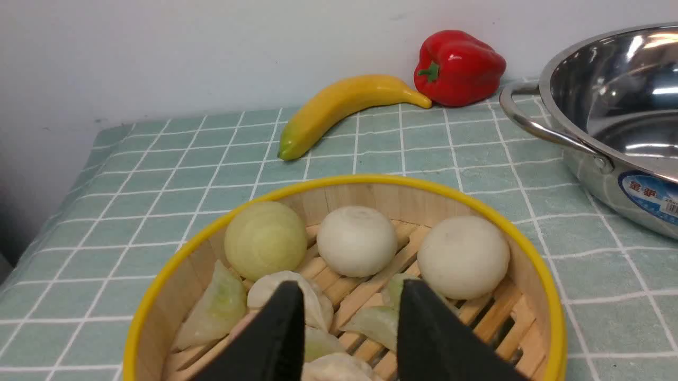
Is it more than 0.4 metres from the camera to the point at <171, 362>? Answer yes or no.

no

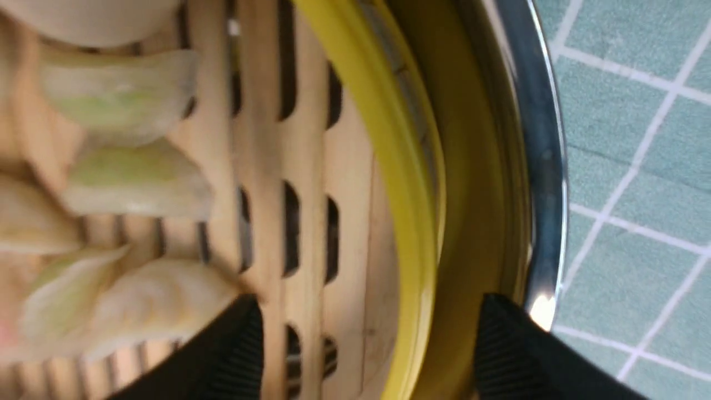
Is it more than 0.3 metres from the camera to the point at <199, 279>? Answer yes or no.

no

